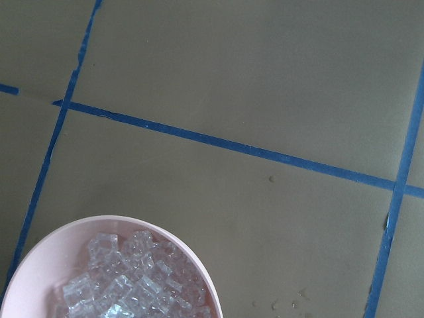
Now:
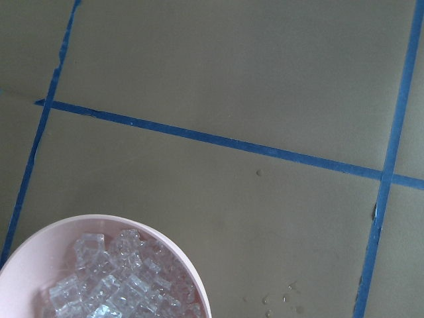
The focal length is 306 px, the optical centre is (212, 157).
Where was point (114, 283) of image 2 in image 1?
[126, 283]
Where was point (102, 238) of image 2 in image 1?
[115, 239]
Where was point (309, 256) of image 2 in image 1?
[320, 263]
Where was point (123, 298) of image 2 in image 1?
[135, 298]
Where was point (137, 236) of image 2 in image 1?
[150, 237]
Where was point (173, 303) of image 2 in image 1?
[184, 305]
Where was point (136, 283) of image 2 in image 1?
[148, 284]
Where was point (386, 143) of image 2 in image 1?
[400, 154]
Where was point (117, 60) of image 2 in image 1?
[135, 64]
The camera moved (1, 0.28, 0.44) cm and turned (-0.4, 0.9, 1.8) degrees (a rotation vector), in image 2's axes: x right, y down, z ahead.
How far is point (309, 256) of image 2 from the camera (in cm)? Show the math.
Same point in image 1: (320, 263)
Lens distortion: small
Without the rotation = (320, 263) rotated by (0.4, -0.9, -1.8) degrees = (318, 257)
Parallax in x = 318 - 309 = 9 px, too small to triangulate
Estimated depth ≈ 32.6 cm
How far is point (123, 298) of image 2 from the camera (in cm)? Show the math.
Same point in image 1: (135, 298)
Lens distortion: small
Without the rotation = (135, 298) rotated by (0.4, -0.9, -1.8) degrees = (135, 298)
Parallax in x = 135 - 123 = 12 px
Pixels from centre = 135 - 212 = -77 px
Depth = (focal length * move right - pixels from centre * move ahead) / parallax = (306 * 1 - (-77) * 0.44) / 12 = (306 - (-33.88)) / 12 = 339.88 / 12 = 28.3 cm
